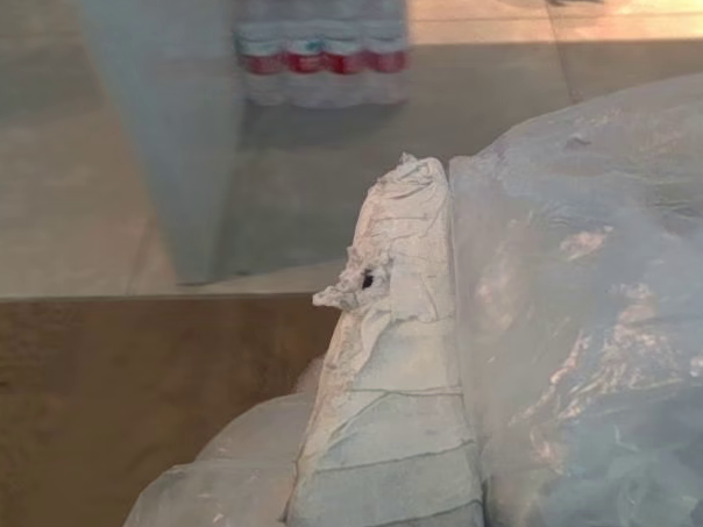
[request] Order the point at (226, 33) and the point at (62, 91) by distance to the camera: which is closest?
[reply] the point at (226, 33)
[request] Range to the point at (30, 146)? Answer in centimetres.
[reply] about 117.3 centimeters
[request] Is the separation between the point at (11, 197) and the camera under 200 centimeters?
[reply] yes
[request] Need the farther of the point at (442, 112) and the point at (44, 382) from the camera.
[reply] the point at (442, 112)
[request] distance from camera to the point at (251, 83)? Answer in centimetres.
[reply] about 115.9 centimeters
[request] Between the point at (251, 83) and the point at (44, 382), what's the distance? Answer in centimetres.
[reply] about 53.4 centimeters
